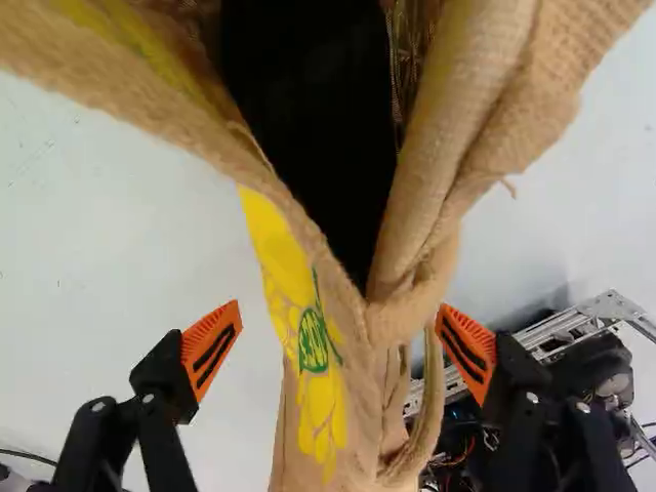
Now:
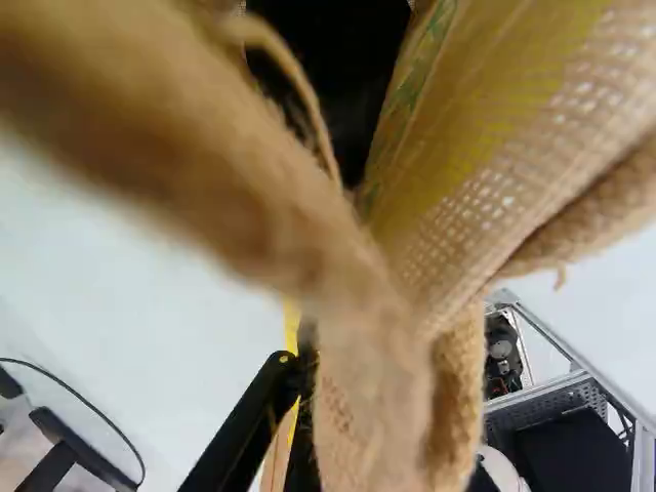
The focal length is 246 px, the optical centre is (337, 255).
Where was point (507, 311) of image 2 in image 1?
[619, 327]
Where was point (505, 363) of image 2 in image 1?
[614, 398]
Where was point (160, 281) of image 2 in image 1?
[99, 355]
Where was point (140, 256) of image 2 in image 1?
[58, 330]
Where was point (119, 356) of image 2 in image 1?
hidden
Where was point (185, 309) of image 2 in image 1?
hidden
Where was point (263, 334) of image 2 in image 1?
[263, 392]
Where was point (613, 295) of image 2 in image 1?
out of view
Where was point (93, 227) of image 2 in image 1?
out of view
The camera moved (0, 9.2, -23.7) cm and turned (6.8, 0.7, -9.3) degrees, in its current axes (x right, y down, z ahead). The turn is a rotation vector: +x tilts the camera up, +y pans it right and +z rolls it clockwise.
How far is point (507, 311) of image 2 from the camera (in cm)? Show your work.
Match in image 1: (619, 327)
Lens distortion: too large to triangulate
Depth ≈ 59.6 cm
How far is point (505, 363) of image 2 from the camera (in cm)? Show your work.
Match in image 1: (614, 398)
Lens distortion: too large to triangulate
Depth ≈ 59.4 cm
